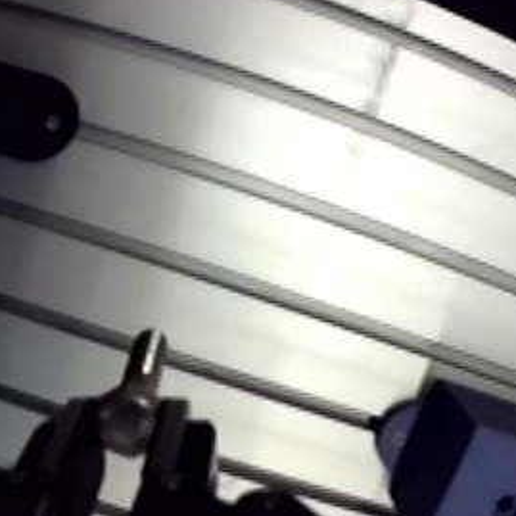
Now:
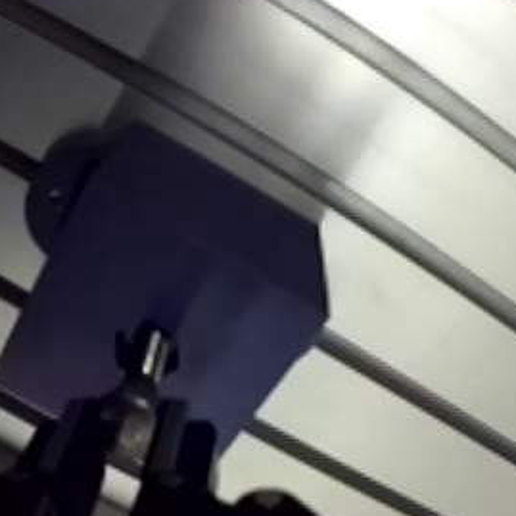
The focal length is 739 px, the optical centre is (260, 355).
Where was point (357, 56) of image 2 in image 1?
out of view
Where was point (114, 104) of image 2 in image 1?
[416, 370]
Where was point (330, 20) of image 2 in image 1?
out of view
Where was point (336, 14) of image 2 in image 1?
out of view
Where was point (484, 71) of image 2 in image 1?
out of view
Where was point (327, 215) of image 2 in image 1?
out of view
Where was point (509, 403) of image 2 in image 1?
out of view
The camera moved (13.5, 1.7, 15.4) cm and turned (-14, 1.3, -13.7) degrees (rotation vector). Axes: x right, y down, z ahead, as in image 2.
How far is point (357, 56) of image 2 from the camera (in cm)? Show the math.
Same point in image 1: out of view, so can't triangulate
Estimated depth ≈ 23.0 cm
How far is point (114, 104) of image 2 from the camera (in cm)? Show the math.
Same point in image 1: (416, 370)
Lens distortion: too large to triangulate
Estimated depth ≈ 24.0 cm
